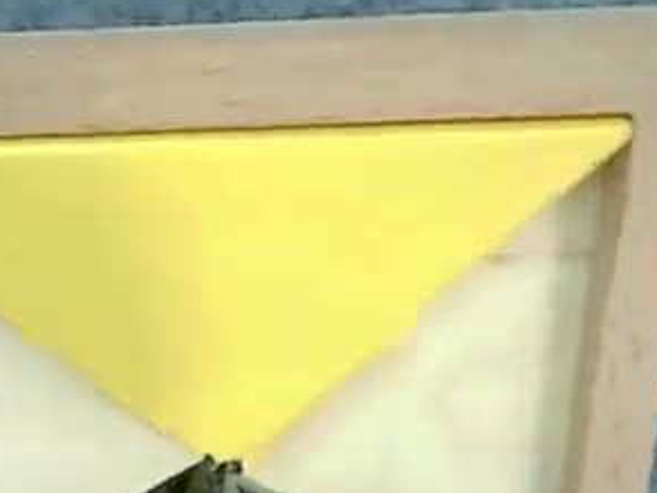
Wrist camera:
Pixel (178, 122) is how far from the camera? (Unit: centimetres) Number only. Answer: 11.8
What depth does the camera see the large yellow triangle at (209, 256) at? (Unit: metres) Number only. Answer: 0.125
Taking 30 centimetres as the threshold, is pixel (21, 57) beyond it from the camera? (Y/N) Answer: N
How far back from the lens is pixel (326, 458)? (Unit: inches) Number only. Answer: 5.6
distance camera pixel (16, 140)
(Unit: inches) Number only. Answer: 4.7
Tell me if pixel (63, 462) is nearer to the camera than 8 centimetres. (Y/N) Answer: N
